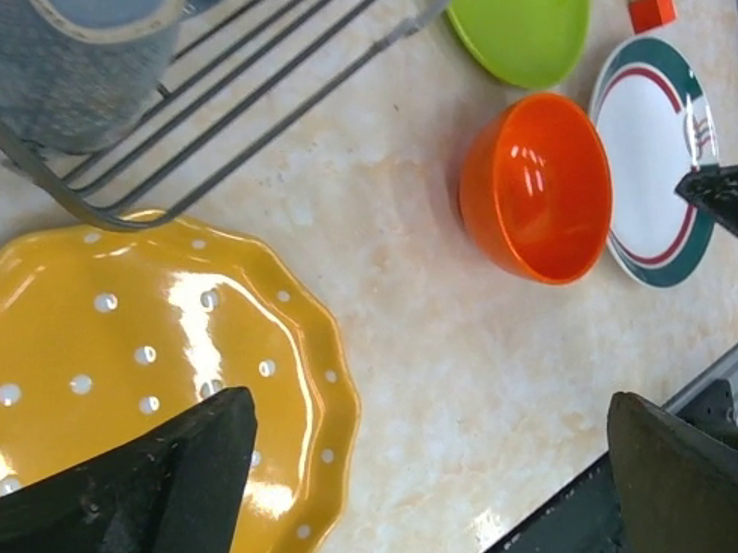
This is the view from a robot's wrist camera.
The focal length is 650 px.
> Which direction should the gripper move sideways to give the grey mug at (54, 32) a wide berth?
right
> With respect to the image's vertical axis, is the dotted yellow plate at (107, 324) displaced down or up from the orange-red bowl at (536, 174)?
down
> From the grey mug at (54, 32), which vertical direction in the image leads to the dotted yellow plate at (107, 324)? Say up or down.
down
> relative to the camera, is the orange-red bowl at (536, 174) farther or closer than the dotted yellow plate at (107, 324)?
farther
